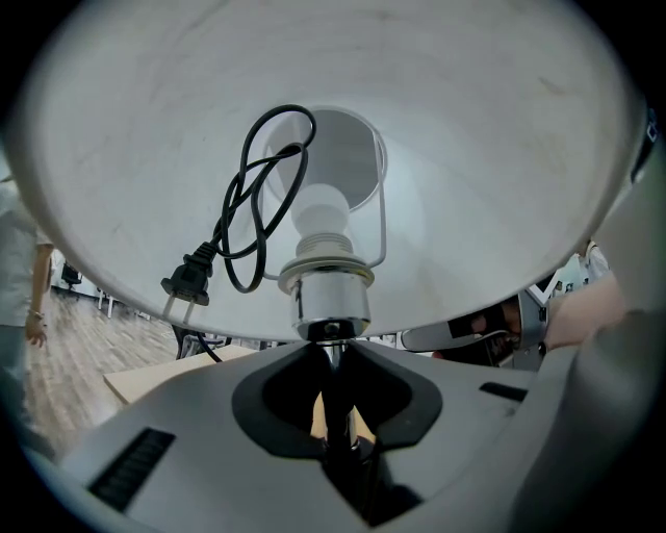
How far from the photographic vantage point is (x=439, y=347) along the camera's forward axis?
129 mm

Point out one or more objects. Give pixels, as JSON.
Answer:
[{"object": "bulb socket", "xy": [329, 303]}]

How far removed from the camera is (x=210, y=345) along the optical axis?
2.969 ft

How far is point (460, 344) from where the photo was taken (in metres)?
0.11
